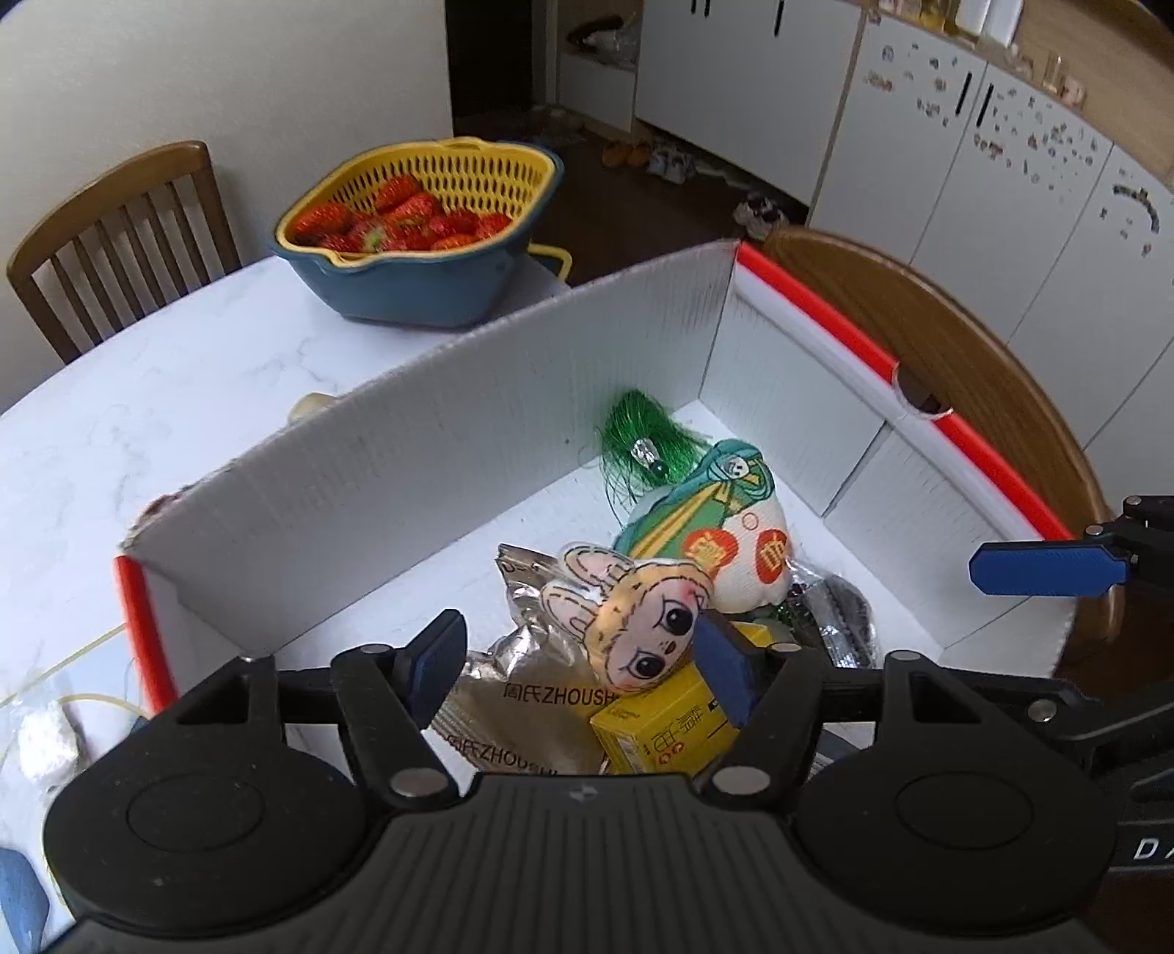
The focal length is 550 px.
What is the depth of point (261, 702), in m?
0.075
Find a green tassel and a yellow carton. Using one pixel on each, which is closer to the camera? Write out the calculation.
Green tassel: pixel (650, 452), depth ≈ 24.1 cm
Yellow carton: pixel (674, 726), depth ≈ 17.4 cm
Depths: 17.4 < 24.1
Closer: yellow carton
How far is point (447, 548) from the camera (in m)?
0.257
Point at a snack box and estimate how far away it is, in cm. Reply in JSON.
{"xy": [368, 518], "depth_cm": 20.7}
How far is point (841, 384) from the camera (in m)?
0.219
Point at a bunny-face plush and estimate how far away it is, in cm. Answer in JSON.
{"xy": [637, 614], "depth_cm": 18.1}
